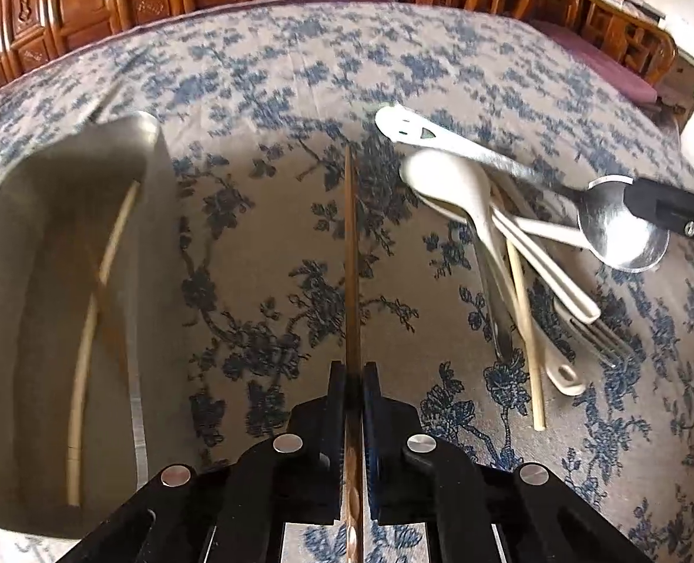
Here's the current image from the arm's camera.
[request] The spot at [560, 370] — depth?
Options: 8 cm | 14 cm
[reply] 14 cm
[request] The spot at [45, 302] — depth?
Options: 7 cm | 16 cm | 3 cm | 2 cm
[reply] 16 cm
[request] The spot at [330, 289] — depth?
Options: 50 cm | 29 cm | 17 cm
[reply] 17 cm
[request] The spot at [543, 123] — depth?
Options: 28 cm | 59 cm | 125 cm
[reply] 28 cm
